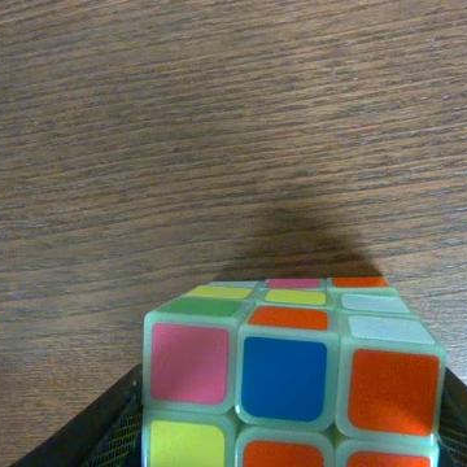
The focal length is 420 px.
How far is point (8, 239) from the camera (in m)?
0.14
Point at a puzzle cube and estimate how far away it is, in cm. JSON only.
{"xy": [392, 369], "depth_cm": 7.6}
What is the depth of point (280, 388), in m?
0.08
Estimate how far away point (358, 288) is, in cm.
11.6
